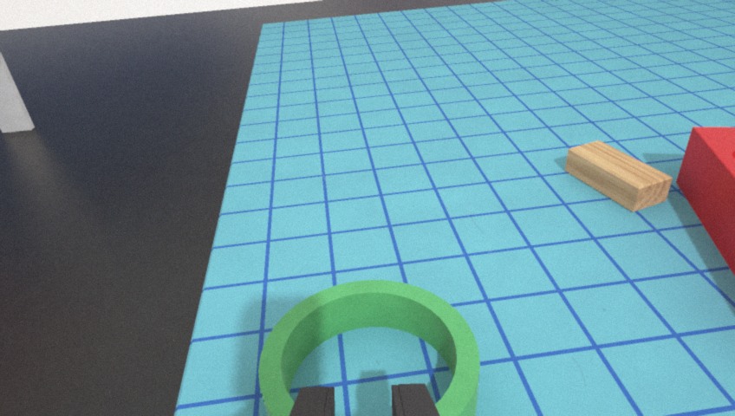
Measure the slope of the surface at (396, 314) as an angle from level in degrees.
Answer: 90 deg
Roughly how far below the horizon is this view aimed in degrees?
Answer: 33 deg
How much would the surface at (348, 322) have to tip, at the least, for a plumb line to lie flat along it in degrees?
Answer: 0 deg
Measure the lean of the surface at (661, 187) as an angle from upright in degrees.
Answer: 0 deg
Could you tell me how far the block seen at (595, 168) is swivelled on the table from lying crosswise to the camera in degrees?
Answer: 68 deg
